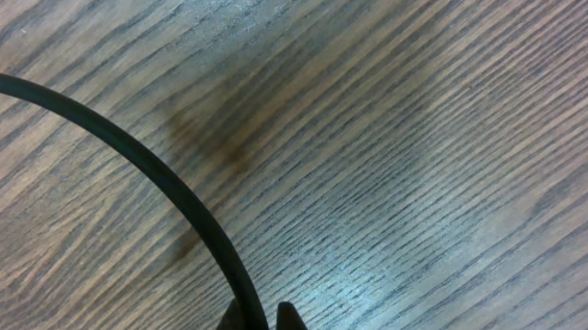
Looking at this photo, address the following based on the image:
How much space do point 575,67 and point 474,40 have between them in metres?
0.034

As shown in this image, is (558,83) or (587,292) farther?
(587,292)

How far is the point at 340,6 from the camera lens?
118mm

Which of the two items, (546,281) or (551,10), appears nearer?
(551,10)

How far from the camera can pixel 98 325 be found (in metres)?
0.146

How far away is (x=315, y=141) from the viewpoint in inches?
5.10

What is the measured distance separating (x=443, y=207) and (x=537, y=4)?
69 millimetres

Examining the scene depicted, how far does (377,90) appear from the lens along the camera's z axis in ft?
0.412

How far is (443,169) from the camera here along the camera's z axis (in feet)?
0.443

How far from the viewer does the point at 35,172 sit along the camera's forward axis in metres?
0.127

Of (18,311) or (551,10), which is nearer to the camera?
(551,10)

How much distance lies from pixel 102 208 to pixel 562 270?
171 millimetres

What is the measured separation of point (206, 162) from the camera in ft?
0.424

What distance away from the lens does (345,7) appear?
11.8cm

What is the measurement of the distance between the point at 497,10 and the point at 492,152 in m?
0.045

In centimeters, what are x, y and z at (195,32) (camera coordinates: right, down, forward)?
(-3.0, -4.0, 11.7)

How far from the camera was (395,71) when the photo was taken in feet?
0.408

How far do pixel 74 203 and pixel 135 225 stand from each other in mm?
22

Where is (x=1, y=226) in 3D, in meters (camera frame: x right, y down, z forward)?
(-0.105, 0.022, 0.132)

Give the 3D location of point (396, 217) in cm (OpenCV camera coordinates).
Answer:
(3.6, 1.9, 13.9)

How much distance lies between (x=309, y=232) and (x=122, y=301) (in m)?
0.077
